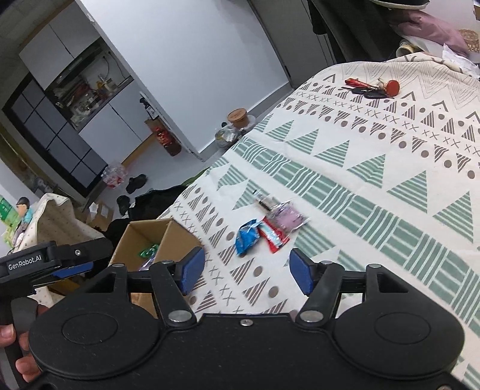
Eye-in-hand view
(1) After a left-right mirror of this image, would the part of the cardboard box located at x=140, y=235 sit in the left or right half?
Solution: right
(2) Which way should the cardboard box located at x=140, y=235 be pushed to move it toward the middle of the photo, right or left?
Solution: right
